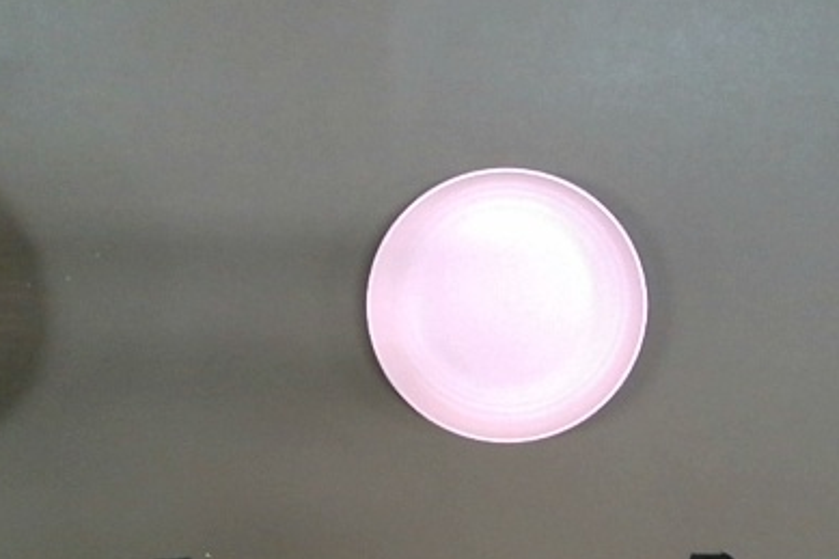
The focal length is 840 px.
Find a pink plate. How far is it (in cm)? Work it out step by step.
Location: (505, 305)
Edge pixels: (365, 306), (648, 306)
Apparent span = 648 - 365 = 283 px
True span ≈ 19.8 cm
Depth = focal length * true span / apparent span = 840 * 19.8 / 283 = 58.8 cm
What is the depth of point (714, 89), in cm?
57.8
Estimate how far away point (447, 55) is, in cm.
57.8
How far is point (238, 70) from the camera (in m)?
0.582
